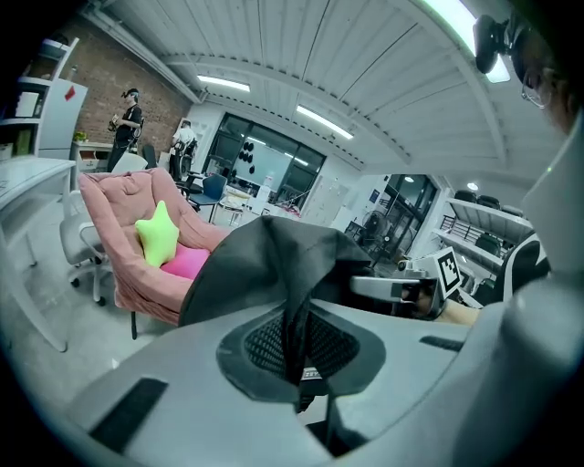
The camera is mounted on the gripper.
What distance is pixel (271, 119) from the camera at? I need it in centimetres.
The depth is 354.1 centimetres.
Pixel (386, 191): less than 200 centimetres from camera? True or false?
false
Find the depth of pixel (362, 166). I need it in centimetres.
About 419.2 centimetres.
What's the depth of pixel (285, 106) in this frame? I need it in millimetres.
About 2794 millimetres from the camera.
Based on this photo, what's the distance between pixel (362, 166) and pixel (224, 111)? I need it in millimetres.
I'd say 4952 millimetres.
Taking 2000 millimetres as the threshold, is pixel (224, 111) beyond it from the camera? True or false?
true
